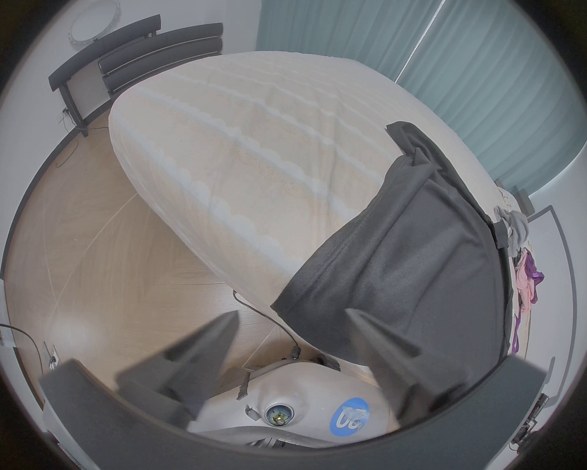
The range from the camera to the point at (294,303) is 0.114 m.
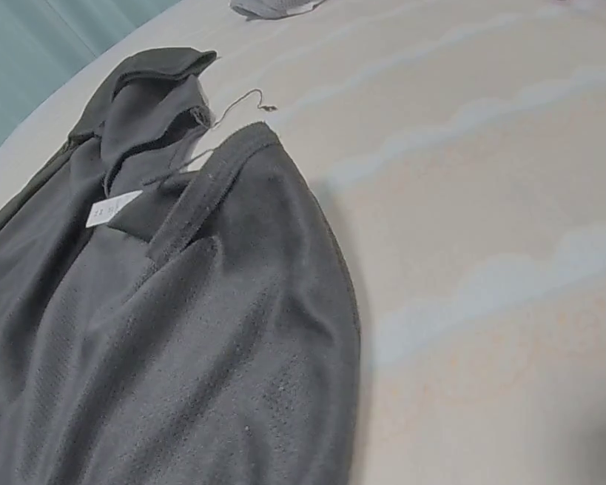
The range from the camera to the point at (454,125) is 0.147 m.
